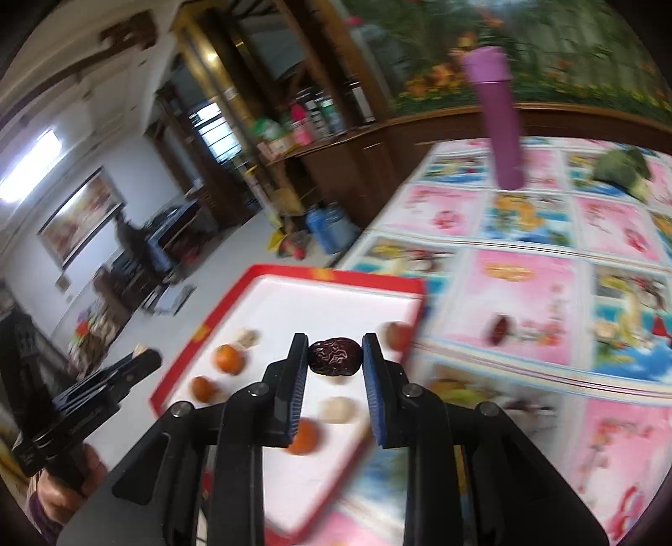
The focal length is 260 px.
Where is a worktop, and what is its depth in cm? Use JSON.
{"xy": [525, 294], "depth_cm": 20.1}
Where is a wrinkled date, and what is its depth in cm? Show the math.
Position in the image: (334, 356)
Opposite edges: (335, 337), (335, 376)
Span in pixels = 376 − 337 = 39 px
Actual span ≈ 1.9 cm
Depth = focal length × actual span / span in pixels = 260 × 1.9 / 39 = 12.7 cm
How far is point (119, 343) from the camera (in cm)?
272.7
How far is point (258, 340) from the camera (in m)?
0.30
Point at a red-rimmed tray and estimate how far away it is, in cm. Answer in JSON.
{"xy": [293, 271], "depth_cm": 34.1}
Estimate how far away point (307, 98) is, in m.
1.48
